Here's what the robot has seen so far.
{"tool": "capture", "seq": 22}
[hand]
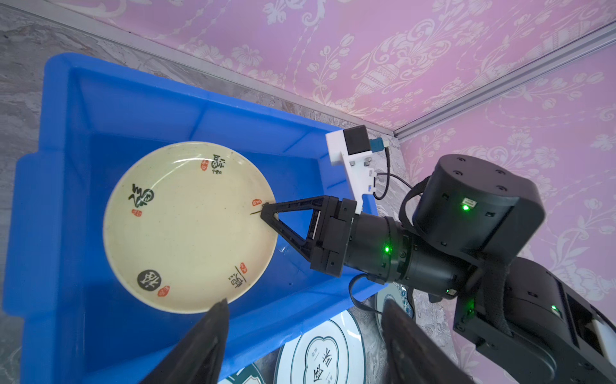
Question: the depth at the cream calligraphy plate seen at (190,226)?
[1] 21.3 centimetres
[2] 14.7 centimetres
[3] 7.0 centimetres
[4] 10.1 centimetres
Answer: 1

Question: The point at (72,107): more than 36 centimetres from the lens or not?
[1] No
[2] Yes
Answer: 1

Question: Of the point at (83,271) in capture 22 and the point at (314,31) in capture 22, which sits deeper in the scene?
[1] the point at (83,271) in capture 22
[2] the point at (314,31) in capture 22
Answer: 2

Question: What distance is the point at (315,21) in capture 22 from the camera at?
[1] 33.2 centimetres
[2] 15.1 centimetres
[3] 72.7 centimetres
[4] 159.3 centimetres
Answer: 1

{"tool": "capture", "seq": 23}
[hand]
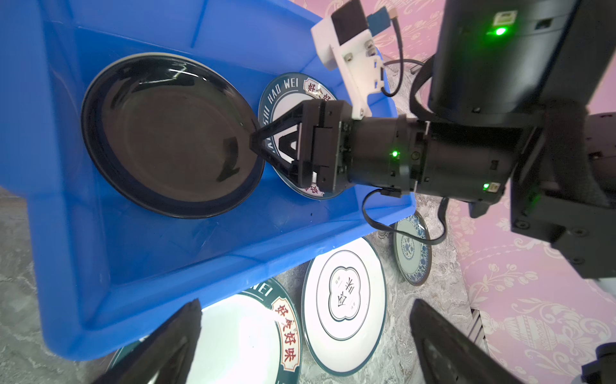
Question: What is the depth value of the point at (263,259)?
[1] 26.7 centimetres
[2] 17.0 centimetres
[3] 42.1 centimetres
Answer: 2

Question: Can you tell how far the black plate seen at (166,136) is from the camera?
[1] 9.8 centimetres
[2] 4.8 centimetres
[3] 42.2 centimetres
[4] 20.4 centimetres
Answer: 4

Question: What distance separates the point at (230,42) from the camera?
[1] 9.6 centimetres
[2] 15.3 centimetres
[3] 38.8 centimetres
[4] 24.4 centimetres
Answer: 4

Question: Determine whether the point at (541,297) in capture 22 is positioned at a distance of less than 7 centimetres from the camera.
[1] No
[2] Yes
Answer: 1

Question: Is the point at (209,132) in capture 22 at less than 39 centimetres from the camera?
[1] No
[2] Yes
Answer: 2

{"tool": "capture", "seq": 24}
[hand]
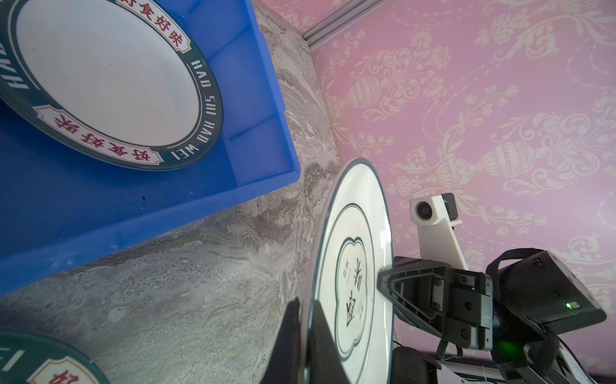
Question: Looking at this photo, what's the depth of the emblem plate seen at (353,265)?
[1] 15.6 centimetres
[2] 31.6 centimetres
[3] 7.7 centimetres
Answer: 1

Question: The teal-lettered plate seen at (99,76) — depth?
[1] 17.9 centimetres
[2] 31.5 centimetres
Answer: 1

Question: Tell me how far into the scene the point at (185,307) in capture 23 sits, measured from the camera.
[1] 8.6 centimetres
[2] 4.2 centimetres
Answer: 1

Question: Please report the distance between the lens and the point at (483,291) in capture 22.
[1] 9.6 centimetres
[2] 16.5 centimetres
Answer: 2

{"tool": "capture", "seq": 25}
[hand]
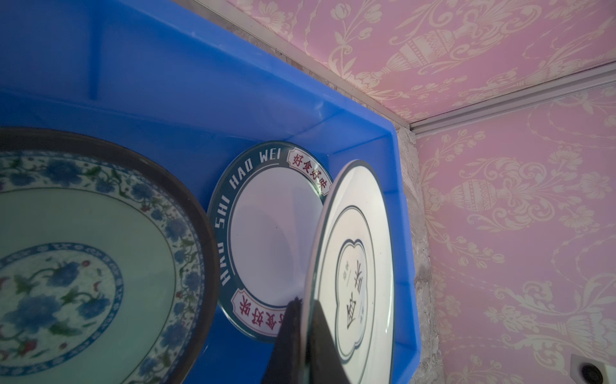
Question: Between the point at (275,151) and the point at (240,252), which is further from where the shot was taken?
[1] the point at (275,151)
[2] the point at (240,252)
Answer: 1

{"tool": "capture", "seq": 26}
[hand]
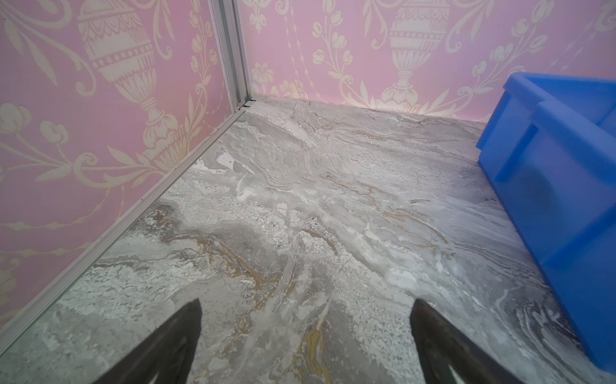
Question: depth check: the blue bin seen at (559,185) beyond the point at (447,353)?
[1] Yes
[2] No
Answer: 1

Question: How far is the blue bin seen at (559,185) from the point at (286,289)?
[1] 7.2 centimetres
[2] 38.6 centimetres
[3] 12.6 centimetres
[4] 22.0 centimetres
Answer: 4

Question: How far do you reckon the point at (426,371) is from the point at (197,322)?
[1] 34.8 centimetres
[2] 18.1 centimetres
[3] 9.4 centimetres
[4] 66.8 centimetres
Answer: 3

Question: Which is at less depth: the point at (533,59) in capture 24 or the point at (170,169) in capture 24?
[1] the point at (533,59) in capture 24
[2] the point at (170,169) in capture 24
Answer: 2

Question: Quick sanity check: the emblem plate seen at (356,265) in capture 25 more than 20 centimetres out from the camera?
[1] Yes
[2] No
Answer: 2

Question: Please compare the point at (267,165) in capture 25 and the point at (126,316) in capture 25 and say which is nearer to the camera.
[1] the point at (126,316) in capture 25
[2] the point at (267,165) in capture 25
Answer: 1

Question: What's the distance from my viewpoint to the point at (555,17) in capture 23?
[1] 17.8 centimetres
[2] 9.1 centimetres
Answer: 2

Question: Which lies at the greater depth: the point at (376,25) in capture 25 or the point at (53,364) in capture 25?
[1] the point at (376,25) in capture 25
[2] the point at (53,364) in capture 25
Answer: 1

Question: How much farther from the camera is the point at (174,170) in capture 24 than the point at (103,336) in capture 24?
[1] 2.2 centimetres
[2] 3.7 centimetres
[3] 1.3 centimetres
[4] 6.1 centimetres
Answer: 4

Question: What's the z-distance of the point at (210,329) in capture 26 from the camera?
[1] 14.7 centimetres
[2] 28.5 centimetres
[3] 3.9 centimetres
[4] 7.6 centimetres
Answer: 1

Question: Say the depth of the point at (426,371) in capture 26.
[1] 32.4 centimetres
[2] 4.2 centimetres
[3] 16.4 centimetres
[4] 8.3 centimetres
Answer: 4

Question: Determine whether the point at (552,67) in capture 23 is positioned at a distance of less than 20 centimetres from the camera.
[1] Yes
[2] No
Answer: 1

